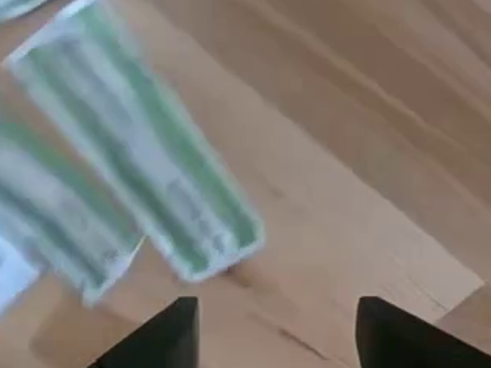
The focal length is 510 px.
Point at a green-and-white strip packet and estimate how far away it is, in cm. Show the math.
Location: (77, 66)
Edge pixels: (47, 25), (233, 262)
Size in the image = √((233 - 47)² + (262 - 25)²) = 301 px
Physical size ≈ 9.0 cm
Depth = focal length · physical size / size in the image = 510 · 9.0 / 301 = 15.2 cm
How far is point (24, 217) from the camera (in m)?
0.167
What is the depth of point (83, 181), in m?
0.160
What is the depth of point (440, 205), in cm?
14.9
